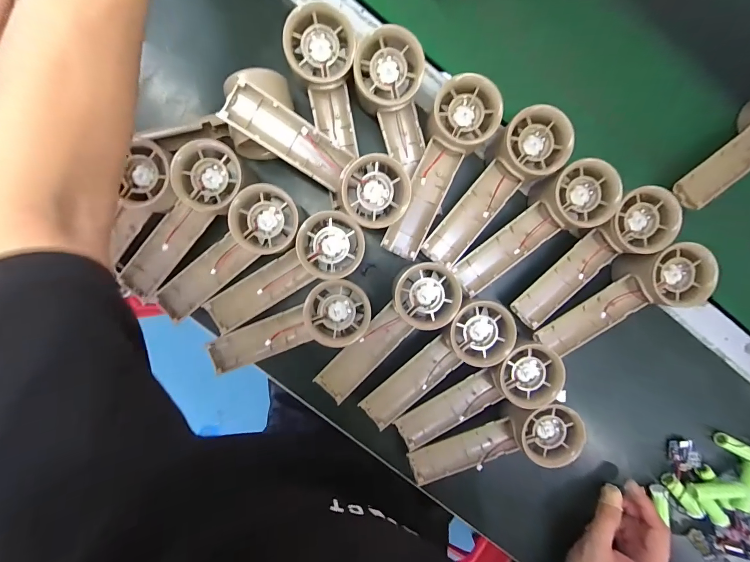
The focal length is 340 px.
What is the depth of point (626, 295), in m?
0.292
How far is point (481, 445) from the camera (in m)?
0.307
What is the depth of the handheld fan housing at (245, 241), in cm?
29.8
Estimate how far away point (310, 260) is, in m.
0.286
